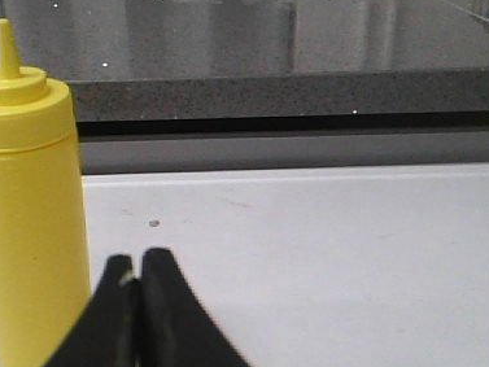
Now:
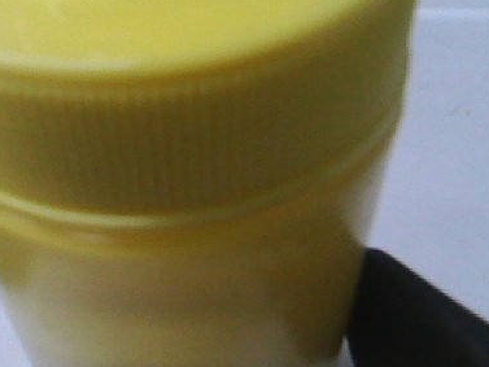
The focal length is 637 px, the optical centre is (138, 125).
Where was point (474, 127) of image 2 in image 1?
[193, 227]
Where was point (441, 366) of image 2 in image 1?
on the gripper
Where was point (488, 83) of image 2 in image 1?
[204, 209]
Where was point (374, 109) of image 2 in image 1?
[68, 142]
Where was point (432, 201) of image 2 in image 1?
hidden
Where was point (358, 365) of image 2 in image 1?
on the gripper
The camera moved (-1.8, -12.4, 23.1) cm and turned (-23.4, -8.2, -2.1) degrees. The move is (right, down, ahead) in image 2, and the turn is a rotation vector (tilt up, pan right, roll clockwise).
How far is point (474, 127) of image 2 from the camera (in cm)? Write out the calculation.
Match in image 1: (193, 227)
Lens distortion: small
Without the rotation = (193, 227) rotated by (23.4, 8.2, 2.1) degrees = (291, -35)
Parallax in x = 291 - 474 = -183 px
Pixels from centre = 291 - 138 = 153 px
Depth = (focal length * move right - pixels from centre * move ahead) / parallax = (637 * (-1.8) - 153 * 23.1) / (-183) = (-1146.6 - 3534.3) / (-183) = -4680.9 / (-183) = 25.6 cm
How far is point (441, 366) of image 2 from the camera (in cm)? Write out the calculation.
Match in image 1: it moves with the camera, so can't triangulate
Estimated depth ~ 8.7 cm
